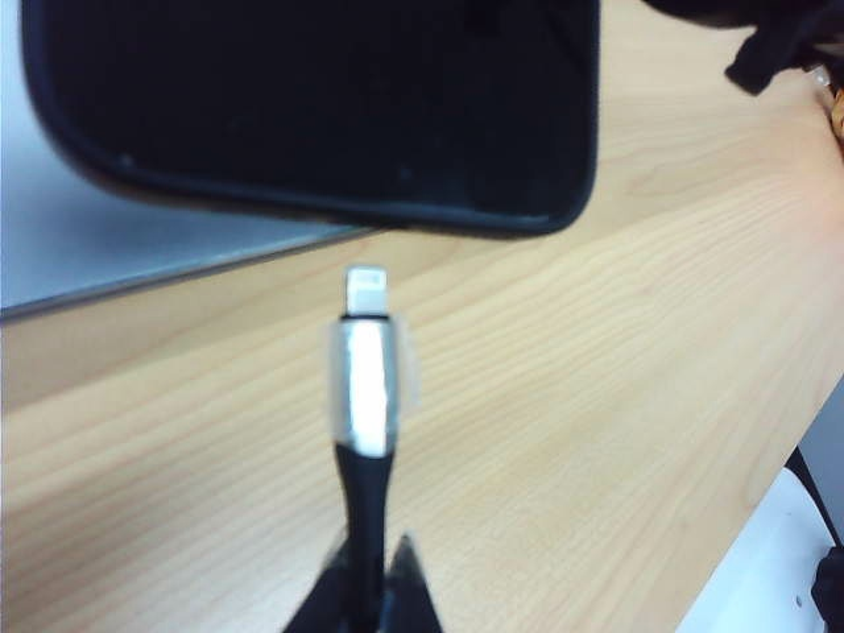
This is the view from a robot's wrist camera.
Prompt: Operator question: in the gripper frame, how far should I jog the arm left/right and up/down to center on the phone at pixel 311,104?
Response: left 0.6 centimeters, up 6.6 centimeters

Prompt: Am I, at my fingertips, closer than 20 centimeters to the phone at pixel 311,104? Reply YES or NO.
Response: YES

